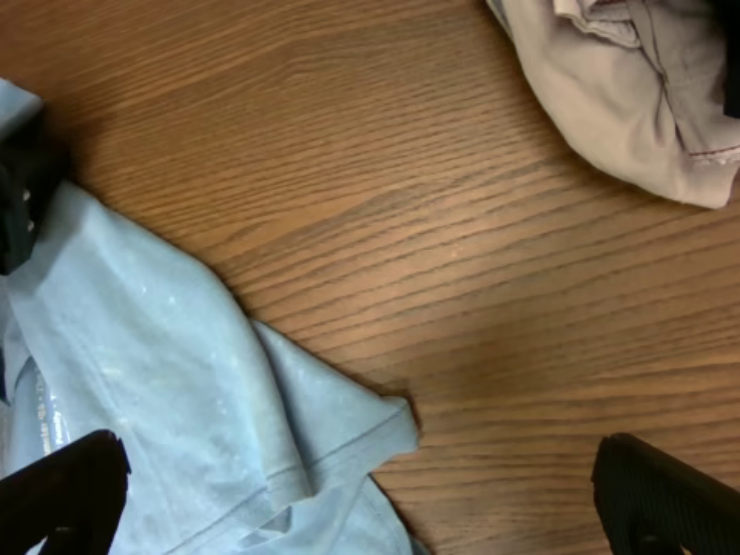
Which is the closer of the two, the beige garment seen at (611, 93) or the spot at pixel (30, 472)?
A) the spot at pixel (30, 472)
B) the beige garment seen at (611, 93)
A
what is distance of the spot at pixel (424, 90) to the camera
A) 11 in
B) 6 in
A
Say how far the beige garment seen at (611, 93) is from the spot at pixel (424, 90).
A) 1 in
B) 2 in
C) 4 in
D) 8 in
C
how far between the spot at pixel (565, 515) and the spot at pixel (355, 514)
A rough figure will do.
4 in.
The spot at pixel (204, 105) is less than 20 in from camera, true?
A) Yes
B) No
A
